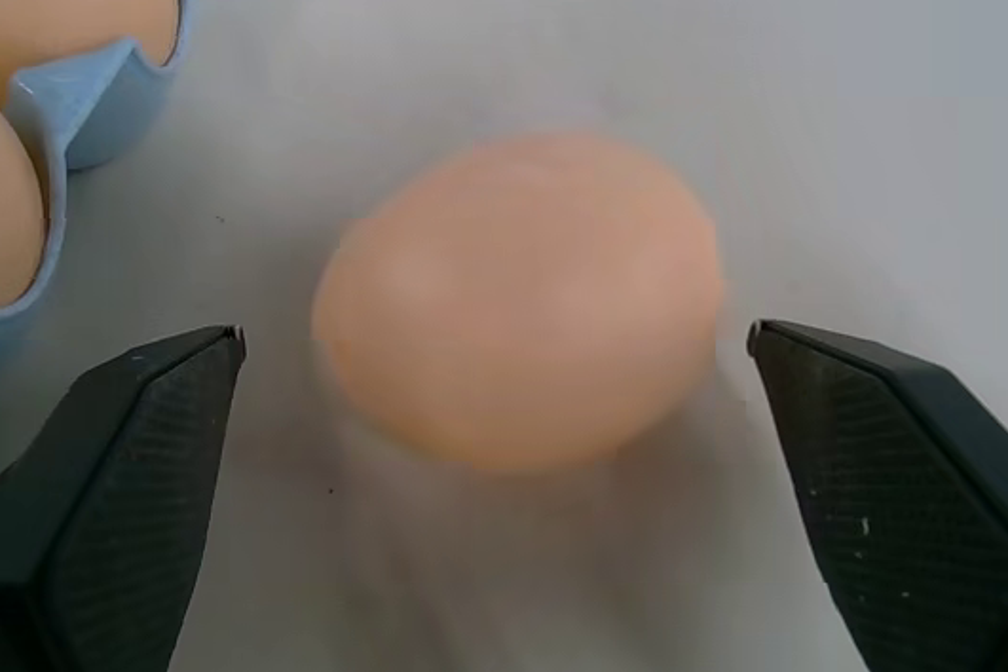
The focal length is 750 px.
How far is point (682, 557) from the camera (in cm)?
9.6
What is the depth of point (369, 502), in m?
0.100
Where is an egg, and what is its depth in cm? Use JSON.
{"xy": [521, 298], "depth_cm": 8.2}
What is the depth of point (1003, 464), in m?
0.063
